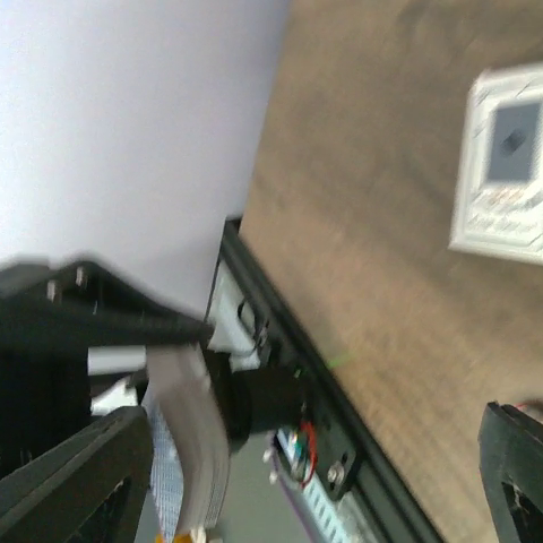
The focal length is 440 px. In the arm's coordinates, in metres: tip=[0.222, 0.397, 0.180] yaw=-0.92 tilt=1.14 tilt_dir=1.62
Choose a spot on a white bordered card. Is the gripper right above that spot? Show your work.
White bordered card: at (537, 118)
Going straight down, the gripper lands: right of the image
Gap right in the image ~ -0.036 m
Gap up in the image ~ 0.116 m
Image right, in the arm's axes = (cos(yaw), sin(yaw)) = (cos(-0.92), sin(-0.92)) = (0.606, -0.796)
Image up, in the arm's axes = (-sin(yaw), cos(yaw)) = (0.796, 0.606)
Move = gap right * image right + gap up * image up = -0.036 * (0.606, -0.796) + 0.116 * (0.796, 0.606) = (0.071, 0.099) m
New position = tip + move = (0.222, 0.397) + (0.071, 0.099) = (0.293, 0.496) m
Distance to move = sqrt(0.071**2 + 0.099**2) = 0.122 m
Lined up (within 0.02 m)? 0.122 >= 0.02, so no
